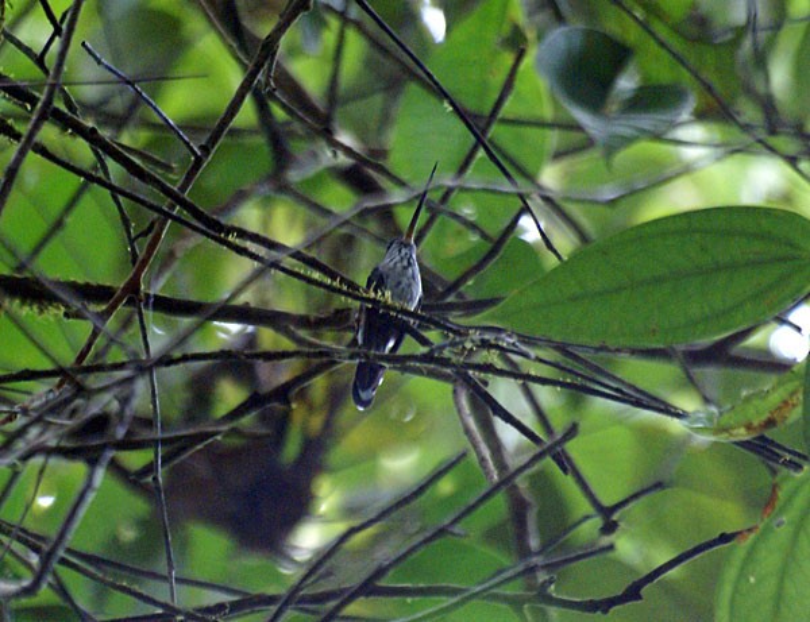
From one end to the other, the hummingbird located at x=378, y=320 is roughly 0.113 m.
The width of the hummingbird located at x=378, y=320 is 0.023 m.
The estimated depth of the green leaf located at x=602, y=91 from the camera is 0.665 m.
